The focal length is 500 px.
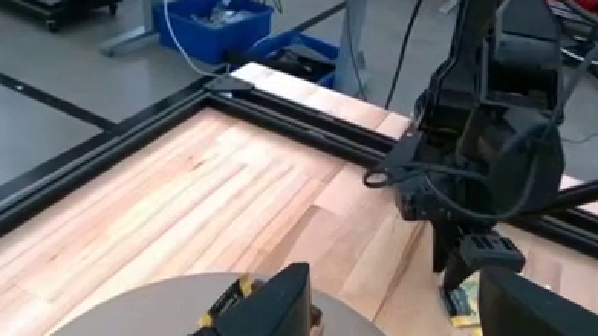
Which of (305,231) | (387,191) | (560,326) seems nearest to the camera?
(560,326)

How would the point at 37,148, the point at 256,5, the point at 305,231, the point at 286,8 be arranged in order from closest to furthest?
the point at 305,231 → the point at 37,148 → the point at 256,5 → the point at 286,8

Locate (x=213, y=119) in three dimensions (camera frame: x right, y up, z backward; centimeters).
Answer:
(-12.9, 7.3, -78.9)

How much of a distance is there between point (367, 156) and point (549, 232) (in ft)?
0.91

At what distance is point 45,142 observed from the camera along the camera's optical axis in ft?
7.09

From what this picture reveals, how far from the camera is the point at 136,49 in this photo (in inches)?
115.86

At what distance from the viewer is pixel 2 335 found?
45.9cm

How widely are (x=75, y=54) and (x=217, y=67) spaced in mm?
753

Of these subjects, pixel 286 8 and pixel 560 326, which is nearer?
pixel 560 326

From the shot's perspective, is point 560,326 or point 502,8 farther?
point 502,8

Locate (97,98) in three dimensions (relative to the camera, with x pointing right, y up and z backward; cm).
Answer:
(-94.6, 32.3, -248.6)

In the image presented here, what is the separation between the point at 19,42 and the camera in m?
2.85

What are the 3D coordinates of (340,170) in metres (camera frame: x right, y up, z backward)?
(0.062, -0.004, -0.718)

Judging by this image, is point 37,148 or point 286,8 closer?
point 37,148

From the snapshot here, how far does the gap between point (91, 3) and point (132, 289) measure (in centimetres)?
298.9

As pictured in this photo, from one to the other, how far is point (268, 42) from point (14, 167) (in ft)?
4.54

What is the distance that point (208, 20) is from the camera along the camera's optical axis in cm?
302.7

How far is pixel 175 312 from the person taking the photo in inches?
19.41

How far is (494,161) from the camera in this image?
0.40m

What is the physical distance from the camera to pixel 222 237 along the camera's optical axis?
0.58m

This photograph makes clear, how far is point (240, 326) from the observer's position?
0.247 ft

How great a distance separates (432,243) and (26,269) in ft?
1.48

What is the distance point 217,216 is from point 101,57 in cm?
248.7
